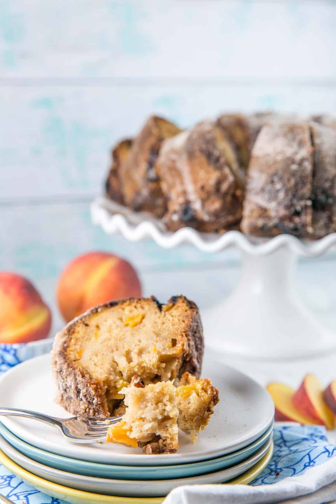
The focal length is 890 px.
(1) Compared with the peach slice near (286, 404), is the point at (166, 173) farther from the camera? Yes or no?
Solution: Yes
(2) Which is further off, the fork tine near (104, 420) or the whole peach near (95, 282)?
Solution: The whole peach
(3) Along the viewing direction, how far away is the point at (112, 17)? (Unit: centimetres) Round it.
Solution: 103 centimetres
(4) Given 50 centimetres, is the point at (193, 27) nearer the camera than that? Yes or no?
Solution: No
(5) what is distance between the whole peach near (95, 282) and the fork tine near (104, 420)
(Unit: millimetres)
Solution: 294 millimetres
